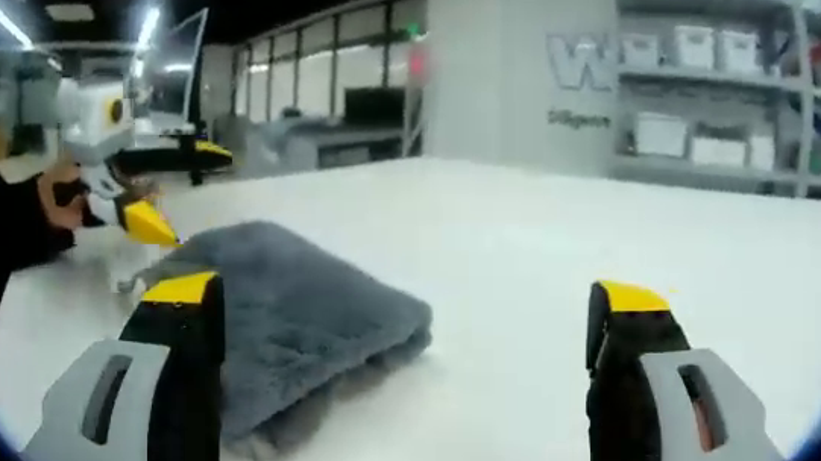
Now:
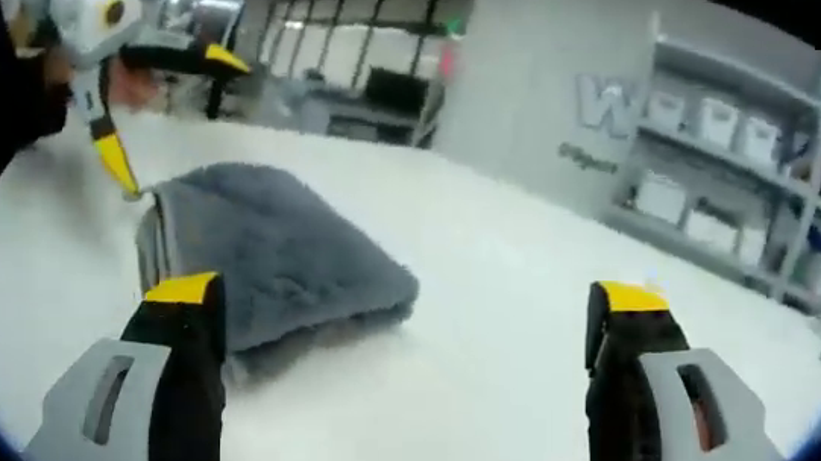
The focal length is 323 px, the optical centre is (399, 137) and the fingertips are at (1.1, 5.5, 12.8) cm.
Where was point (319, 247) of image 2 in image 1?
[317, 299]
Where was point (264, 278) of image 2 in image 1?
[264, 347]
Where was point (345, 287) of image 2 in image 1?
[348, 337]
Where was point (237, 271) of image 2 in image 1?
[236, 346]
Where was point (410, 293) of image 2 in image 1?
[423, 319]
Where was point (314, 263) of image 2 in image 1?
[314, 317]
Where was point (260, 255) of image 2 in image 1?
[257, 323]
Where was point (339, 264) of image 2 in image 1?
[340, 312]
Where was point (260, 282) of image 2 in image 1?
[260, 353]
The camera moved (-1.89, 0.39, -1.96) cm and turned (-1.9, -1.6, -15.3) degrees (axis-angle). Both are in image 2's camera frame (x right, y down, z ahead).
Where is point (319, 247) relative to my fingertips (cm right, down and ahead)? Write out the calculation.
Same point in image 1: (317, 299)
Lens distortion: too large to triangulate
Depth by eye: about 19.5 cm
Right of the camera: about -5.1 cm
Down from the camera: about 7.1 cm
From the fingertips = (right, down, depth) - fingertips = (-5.1, 7.1, 19.5) - (1.1, 5.5, 12.8) = (-6.2, 1.6, 6.7) cm
Between the fingers? no
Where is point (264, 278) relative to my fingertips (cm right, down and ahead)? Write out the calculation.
Same point in image 1: (264, 347)
Lens distortion: too large to triangulate
Depth by eye: about 15.1 cm
Right of the camera: about -7.2 cm
Down from the camera: about 7.6 cm
From the fingertips = (right, down, depth) - fingertips = (-7.2, 7.6, 15.1) - (1.1, 5.5, 12.8) = (-8.3, 2.1, 2.3) cm
Between the fingers? no
